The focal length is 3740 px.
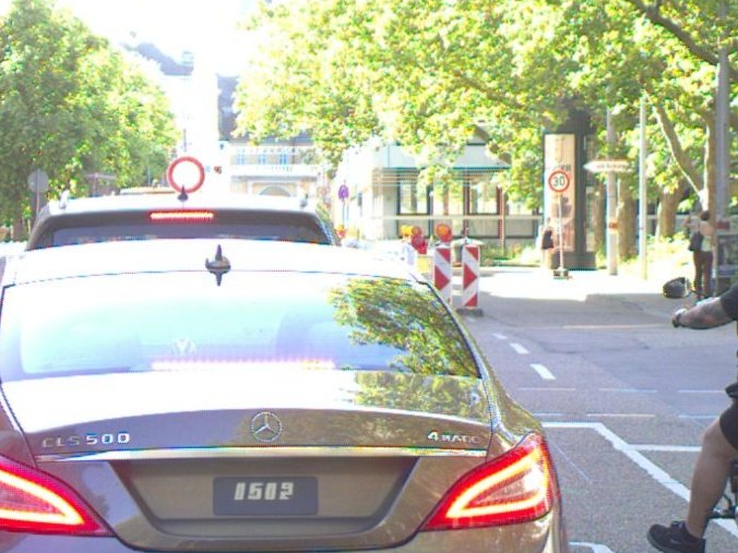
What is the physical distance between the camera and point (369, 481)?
9.76 m

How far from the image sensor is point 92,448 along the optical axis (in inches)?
380

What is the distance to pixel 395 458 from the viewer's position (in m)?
9.70

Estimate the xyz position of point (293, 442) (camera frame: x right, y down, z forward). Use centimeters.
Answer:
(-20, 43, 965)

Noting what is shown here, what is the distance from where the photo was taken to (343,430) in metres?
9.70

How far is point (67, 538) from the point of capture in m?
9.65

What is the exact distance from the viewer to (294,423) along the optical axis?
31.7 feet

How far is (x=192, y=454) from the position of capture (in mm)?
9678

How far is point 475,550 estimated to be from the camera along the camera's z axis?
382 inches

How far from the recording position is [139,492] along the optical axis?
9.65 metres

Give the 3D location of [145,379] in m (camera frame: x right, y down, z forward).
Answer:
(-0.60, 0.27, 9.98)

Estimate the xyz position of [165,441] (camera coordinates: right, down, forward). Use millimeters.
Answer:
(-525, 422, 9648)
